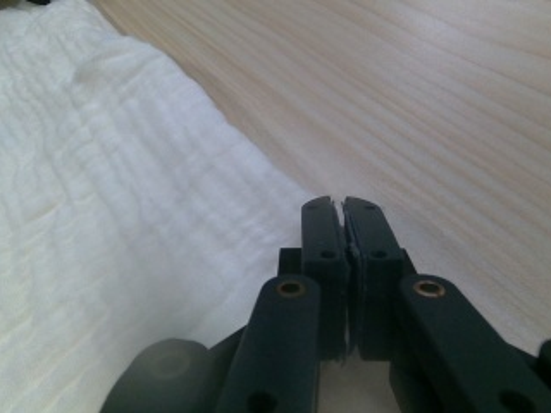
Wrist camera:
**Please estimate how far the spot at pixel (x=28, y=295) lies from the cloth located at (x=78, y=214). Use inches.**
Just about 1.2 inches.

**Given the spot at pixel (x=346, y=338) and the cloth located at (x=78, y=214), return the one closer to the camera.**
Going with the spot at pixel (x=346, y=338).

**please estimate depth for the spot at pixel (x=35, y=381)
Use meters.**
The depth is 0.116 meters.

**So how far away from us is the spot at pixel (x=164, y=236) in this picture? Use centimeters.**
Around 13.0 centimeters.

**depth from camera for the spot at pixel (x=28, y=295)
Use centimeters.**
13.3 centimeters or so.

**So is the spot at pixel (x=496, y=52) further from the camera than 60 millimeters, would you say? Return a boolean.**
True

